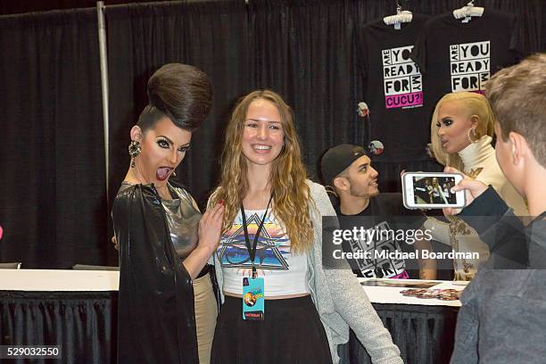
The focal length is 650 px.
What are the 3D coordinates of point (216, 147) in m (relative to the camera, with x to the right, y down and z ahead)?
(-0.43, -0.26, 4.85)

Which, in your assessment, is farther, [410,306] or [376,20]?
[376,20]

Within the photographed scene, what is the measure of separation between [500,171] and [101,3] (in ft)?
10.6

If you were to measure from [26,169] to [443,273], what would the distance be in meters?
3.66

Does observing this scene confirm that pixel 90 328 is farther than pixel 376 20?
No

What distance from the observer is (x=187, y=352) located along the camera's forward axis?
174 centimetres

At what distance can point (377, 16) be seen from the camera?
14.7 ft

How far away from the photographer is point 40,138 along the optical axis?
5395 mm

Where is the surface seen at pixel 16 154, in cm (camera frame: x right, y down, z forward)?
(-215, -23, 542)

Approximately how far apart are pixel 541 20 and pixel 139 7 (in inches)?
113

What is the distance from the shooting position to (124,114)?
4898mm

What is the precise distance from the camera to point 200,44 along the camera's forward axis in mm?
4898

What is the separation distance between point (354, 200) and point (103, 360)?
159 centimetres

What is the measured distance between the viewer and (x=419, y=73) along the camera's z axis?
4.21m

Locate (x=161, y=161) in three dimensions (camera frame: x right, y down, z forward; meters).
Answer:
(-0.32, -0.06, 1.85)

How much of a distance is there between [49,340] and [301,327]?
1388 millimetres

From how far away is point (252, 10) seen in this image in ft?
15.6

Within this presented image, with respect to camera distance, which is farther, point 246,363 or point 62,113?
point 62,113

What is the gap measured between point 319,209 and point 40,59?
4109mm

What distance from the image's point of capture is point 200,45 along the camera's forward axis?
193 inches

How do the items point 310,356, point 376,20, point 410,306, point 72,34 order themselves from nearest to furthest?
point 310,356, point 410,306, point 376,20, point 72,34

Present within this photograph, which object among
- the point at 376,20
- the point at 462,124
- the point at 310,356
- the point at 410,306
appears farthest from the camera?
the point at 376,20

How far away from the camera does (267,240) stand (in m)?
1.91
